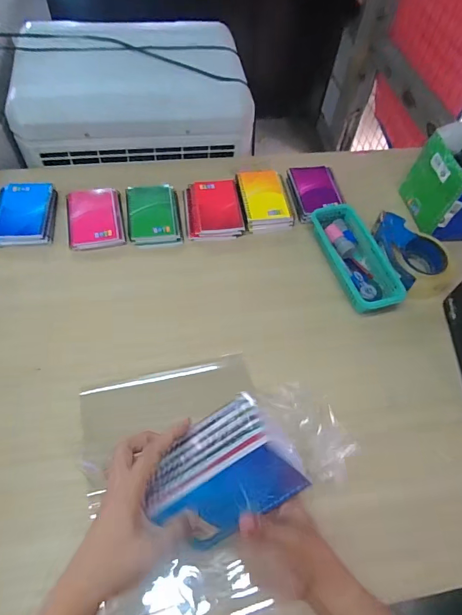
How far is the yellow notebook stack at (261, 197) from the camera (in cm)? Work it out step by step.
Endpoints: (259, 170), (272, 228)
Actual size ≈ 11.9 cm
Apparent size = √((272 - 259)² + (228 - 170)²) = 59 px
Focal length ≈ 400 px
Distance = focal length × actual size / apparent size = 400 × 11.9 / 59 = 80.7 cm
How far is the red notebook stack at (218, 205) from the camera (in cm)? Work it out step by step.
Endpoints: (185, 211), (242, 211)
Actual size ≈ 11.1 cm
Apparent size = 242 - 185 = 57 px
Distance = focal length × actual size / apparent size = 400 × 11.1 / 57 = 77.9 cm
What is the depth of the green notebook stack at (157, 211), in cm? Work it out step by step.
Endpoints: (154, 185), (154, 245)
Actual size ≈ 11.4 cm
Apparent size = 245 - 185 = 60 px
Distance = focal length × actual size / apparent size = 400 × 11.4 / 60 = 76.0 cm
